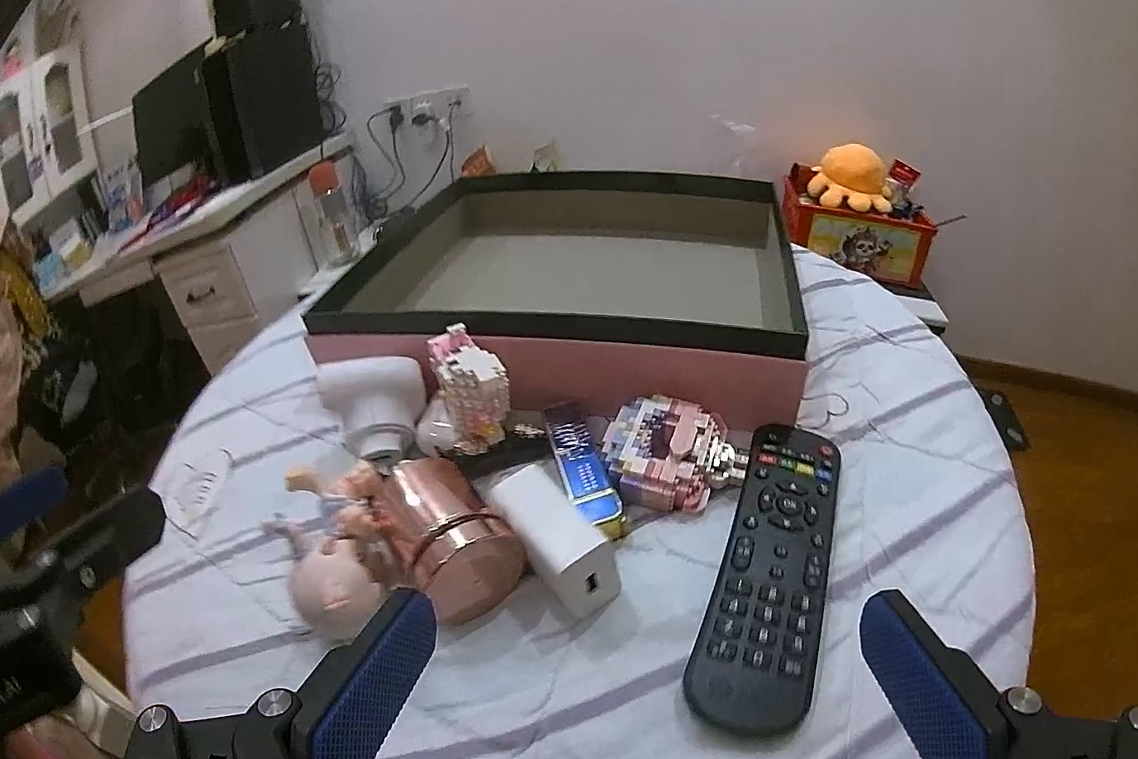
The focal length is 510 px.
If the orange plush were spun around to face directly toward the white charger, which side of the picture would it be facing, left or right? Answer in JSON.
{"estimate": "left"}
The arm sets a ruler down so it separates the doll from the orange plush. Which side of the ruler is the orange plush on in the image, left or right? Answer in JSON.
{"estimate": "right"}
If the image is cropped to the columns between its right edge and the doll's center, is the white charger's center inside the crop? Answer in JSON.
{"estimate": "yes"}
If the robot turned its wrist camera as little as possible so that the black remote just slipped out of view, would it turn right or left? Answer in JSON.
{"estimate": "left"}
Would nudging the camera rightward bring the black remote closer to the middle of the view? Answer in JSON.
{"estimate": "yes"}
